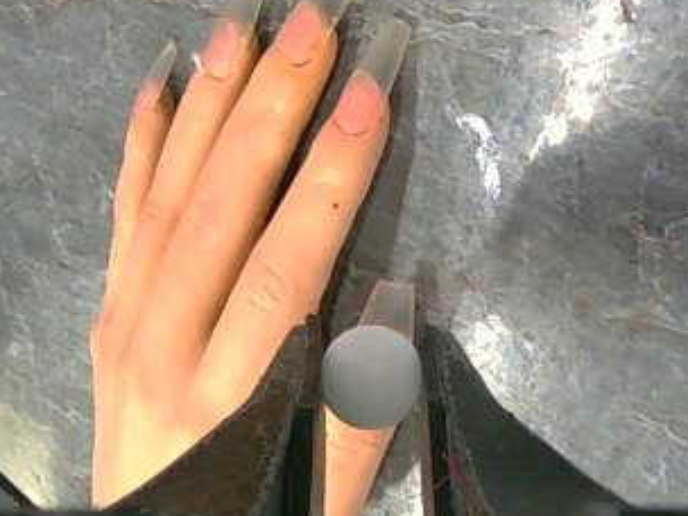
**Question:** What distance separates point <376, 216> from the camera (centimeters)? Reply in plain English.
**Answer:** Looking through the camera, point <376, 216> is about 18.6 centimeters away.

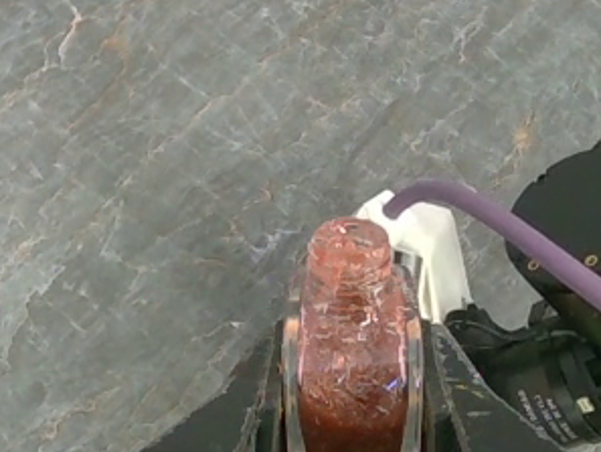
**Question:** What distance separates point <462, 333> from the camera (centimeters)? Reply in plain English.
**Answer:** Looking through the camera, point <462, 333> is about 34.6 centimeters away.

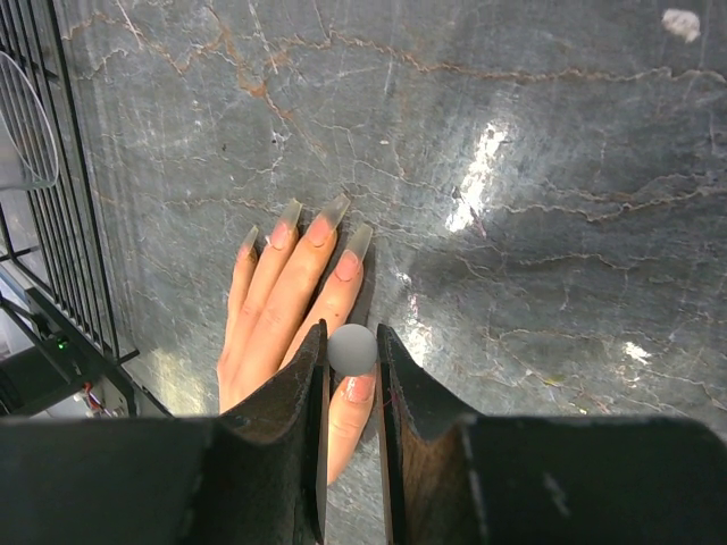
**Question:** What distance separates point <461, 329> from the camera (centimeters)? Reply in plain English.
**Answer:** Looking through the camera, point <461, 329> is about 15.7 centimeters away.

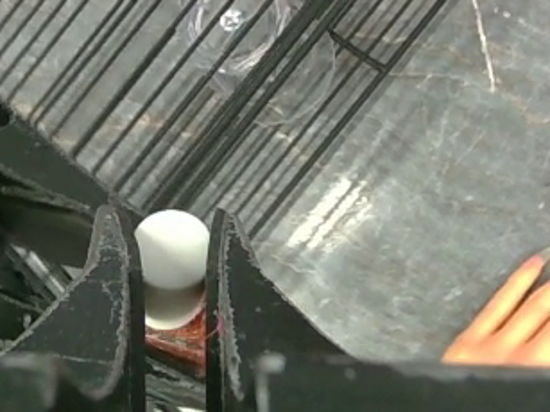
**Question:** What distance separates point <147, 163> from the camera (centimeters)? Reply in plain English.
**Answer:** Looking through the camera, point <147, 163> is about 50.3 centimeters away.

